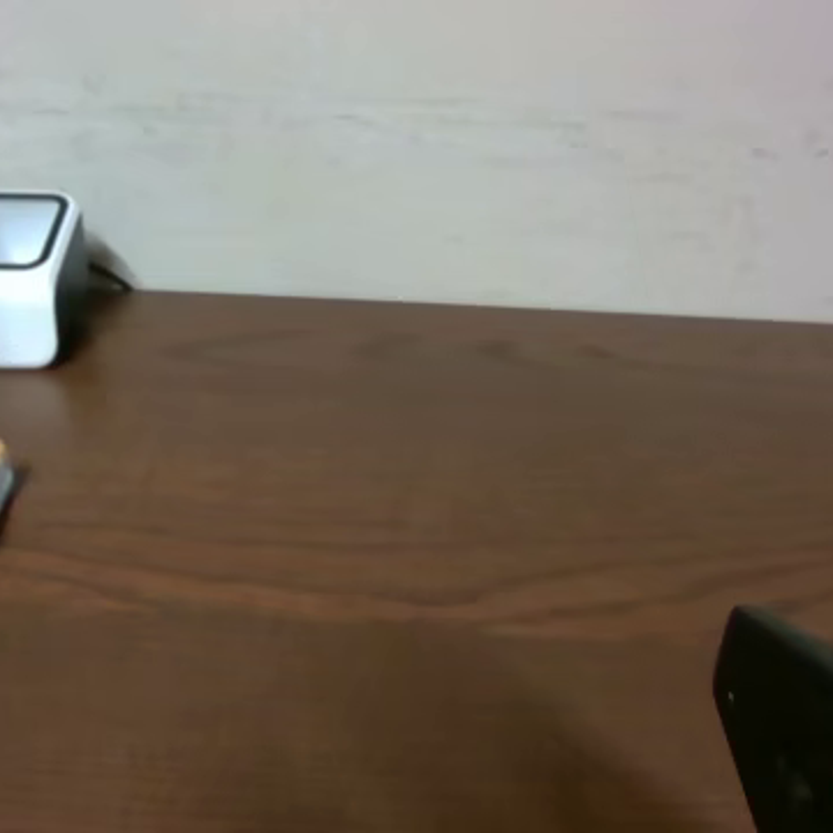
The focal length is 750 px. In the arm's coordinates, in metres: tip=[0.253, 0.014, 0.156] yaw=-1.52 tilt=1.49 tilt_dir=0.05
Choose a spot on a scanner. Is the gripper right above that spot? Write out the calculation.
Scanner: at (8, 278)
Where the gripper would land: below the image
Offset right in the image ≈ -0.202 m
Offset up in the image ≈ 0.387 m
Image right, in the arm's axes = (cos(yaw), sin(yaw)) = (cos(-1.52), sin(-1.52)) = (0.051, -0.999)
Image up, in the arm's axes = (-sin(yaw), cos(yaw)) = (0.999, 0.051)
Move = offset right * image right + offset up * image up = -0.202 * (0.051, -0.999) + 0.387 * (0.999, 0.051) = (0.376, 0.222) m
Target = tip + move = (0.253, 0.014) + (0.376, 0.222) = (0.629, 0.236) m
Distance to move = sqrt(0.376^2 + 0.222^2) = 0.437 m
Lined up (within 0.02 m)? 0.437 >= 0.02, so no
